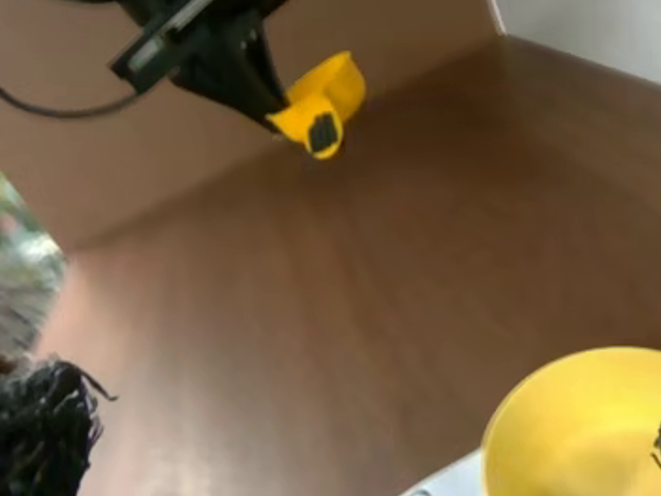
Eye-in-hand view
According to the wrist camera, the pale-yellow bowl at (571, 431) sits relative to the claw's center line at 182 mm down.
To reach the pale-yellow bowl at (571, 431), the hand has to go right.
